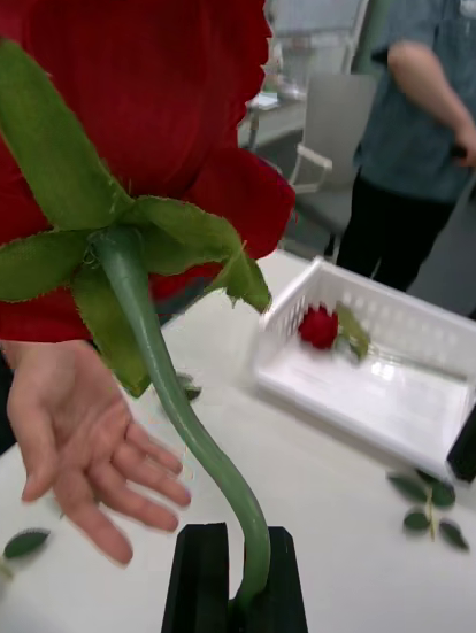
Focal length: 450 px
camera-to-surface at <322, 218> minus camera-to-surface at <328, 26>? -197.8 centimeters
